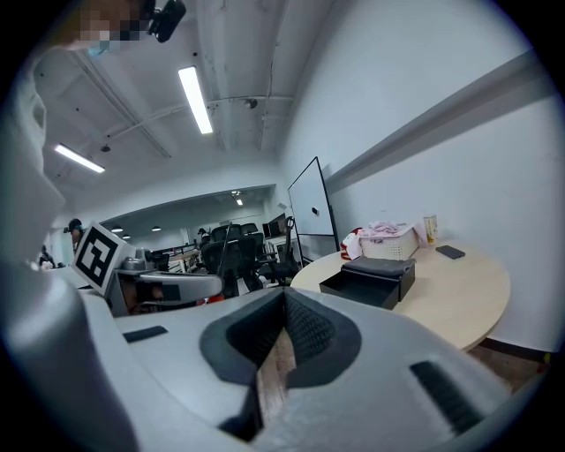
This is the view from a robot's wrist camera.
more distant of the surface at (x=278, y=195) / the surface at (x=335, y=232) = the surface at (x=278, y=195)
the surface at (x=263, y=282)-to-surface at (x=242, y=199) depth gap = 3.22 m
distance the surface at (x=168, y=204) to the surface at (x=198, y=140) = 1.72 m
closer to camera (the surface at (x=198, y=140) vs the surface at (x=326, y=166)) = the surface at (x=326, y=166)
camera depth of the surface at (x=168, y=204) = 2.69 m
